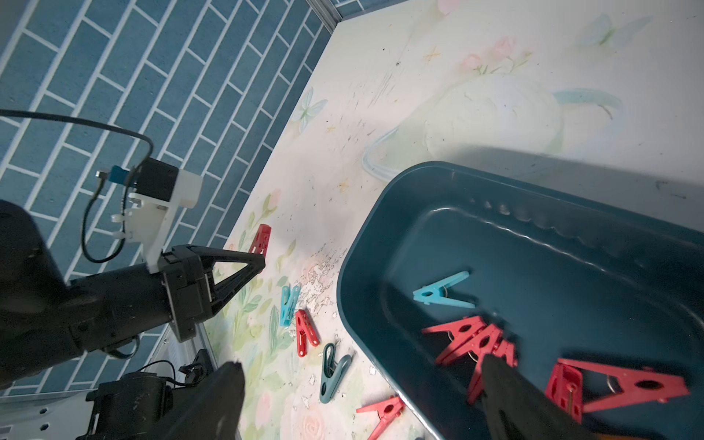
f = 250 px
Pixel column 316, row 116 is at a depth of 51.6 centimetres.
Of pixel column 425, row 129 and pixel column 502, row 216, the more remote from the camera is pixel column 425, row 129.
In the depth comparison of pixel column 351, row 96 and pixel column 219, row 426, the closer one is pixel column 219, row 426.
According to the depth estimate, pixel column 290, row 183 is 49.3 centimetres from the camera.
